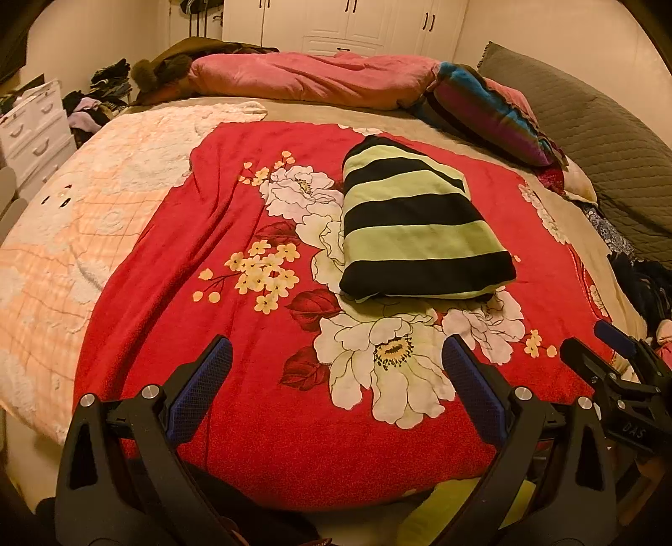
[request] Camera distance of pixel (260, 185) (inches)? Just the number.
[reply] 15.4
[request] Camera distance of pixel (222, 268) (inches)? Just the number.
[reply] 10.9
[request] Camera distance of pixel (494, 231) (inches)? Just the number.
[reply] 16.1
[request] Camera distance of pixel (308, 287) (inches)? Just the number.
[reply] 11.2
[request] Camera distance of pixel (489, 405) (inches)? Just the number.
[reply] 2.6
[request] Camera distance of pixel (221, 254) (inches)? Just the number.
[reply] 11.4
